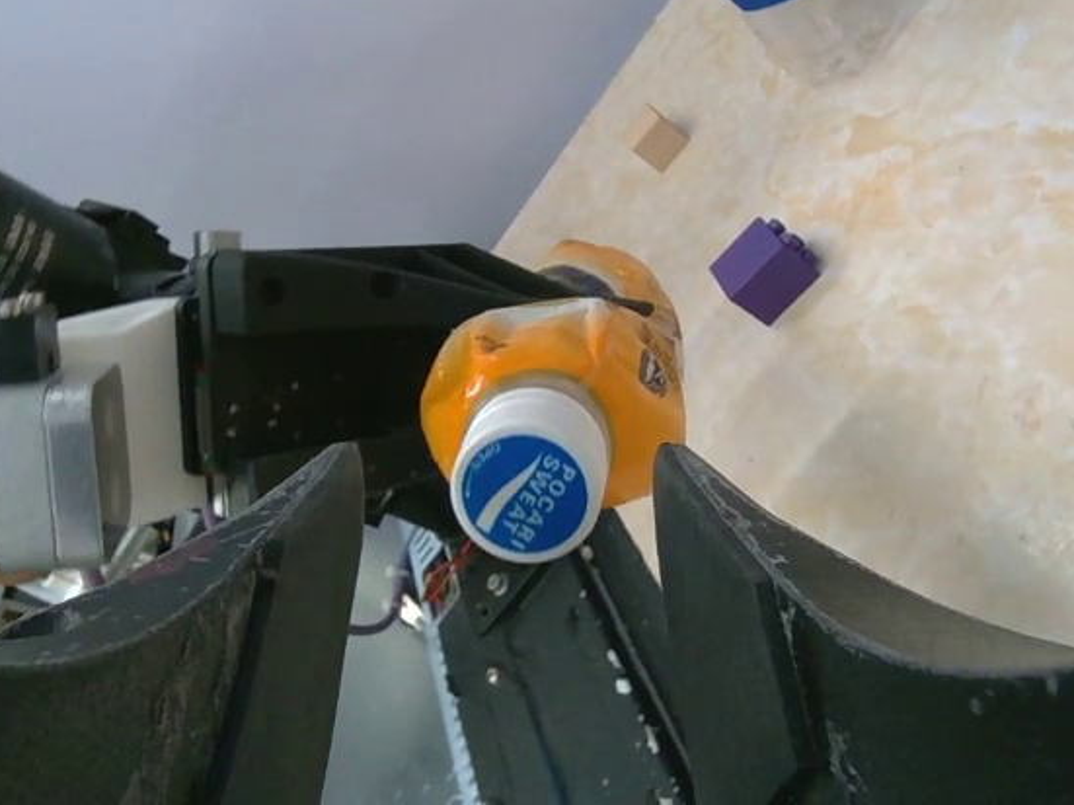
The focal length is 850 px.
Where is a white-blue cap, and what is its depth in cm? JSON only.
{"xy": [529, 478], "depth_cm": 16.0}
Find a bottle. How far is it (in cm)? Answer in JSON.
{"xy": [552, 390], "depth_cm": 18.4}
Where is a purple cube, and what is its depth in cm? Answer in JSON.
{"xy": [765, 269], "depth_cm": 42.0}
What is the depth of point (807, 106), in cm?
49.8
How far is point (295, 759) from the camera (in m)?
0.101
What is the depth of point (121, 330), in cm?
21.1
